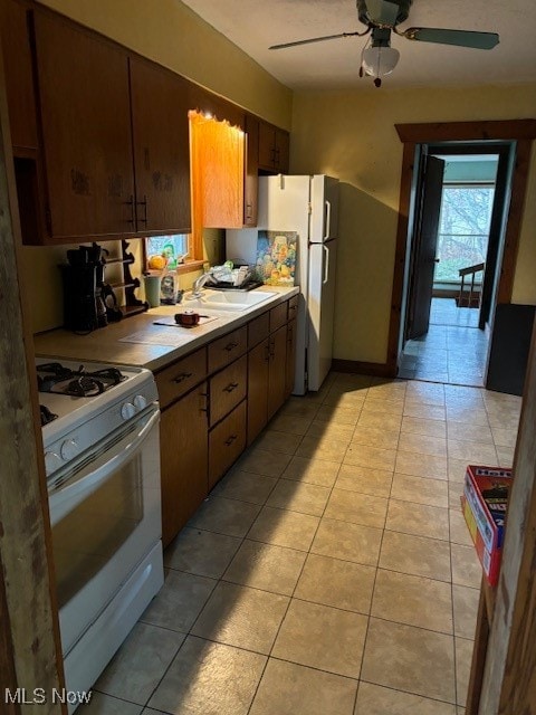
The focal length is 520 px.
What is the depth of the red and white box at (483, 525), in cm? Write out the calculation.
Endpoints: (505, 468), (490, 585)
Actual span ≈ 23.7 cm
Span in the image = √((505 - 490)² + (585 - 468)²) = 118 px
Distance from the camera = focal length · actual span / span in the image = 520 · 23.7 / 118 = 104.4 cm
